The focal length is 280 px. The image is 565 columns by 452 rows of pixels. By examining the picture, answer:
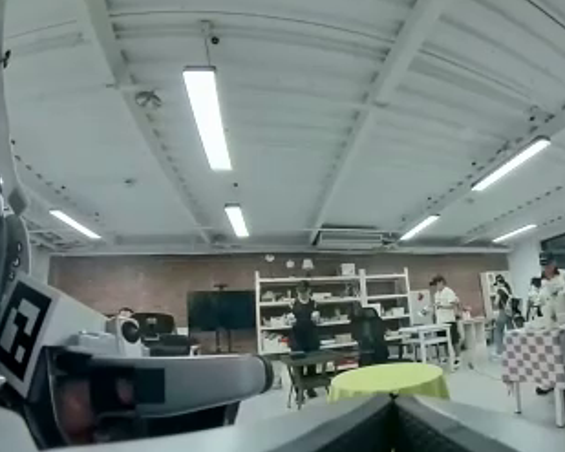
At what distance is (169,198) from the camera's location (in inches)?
176.00

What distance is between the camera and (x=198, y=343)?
17.016 feet

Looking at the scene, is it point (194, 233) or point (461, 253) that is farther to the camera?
point (194, 233)

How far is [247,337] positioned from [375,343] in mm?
2833

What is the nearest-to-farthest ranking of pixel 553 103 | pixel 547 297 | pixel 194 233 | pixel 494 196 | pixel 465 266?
1. pixel 547 297
2. pixel 553 103
3. pixel 494 196
4. pixel 465 266
5. pixel 194 233

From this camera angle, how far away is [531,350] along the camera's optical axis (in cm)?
137.1

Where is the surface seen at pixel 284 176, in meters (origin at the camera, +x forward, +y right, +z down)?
(3.783, 0.013, -0.648)

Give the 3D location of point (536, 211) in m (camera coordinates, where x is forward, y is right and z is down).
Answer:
(3.631, 4.532, -0.443)

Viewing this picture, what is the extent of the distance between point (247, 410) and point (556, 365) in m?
3.444

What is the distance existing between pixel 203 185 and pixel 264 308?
2492 mm

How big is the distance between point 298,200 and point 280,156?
118.3 centimetres

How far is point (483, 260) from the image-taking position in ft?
15.079

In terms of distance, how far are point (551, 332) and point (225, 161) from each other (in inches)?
121.00

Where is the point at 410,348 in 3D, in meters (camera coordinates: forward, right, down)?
(4.284, 2.191, 2.232)

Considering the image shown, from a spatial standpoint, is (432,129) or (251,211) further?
(251,211)

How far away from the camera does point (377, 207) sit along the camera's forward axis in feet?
15.016

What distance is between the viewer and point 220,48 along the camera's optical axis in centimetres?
203.5

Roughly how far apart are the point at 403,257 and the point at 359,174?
2.390m

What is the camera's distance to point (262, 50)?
6.670ft

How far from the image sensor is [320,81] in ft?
7.426

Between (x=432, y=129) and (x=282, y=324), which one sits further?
(x=282, y=324)

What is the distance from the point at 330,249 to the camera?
5582 mm

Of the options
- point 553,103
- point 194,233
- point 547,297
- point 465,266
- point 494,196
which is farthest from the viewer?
point 194,233
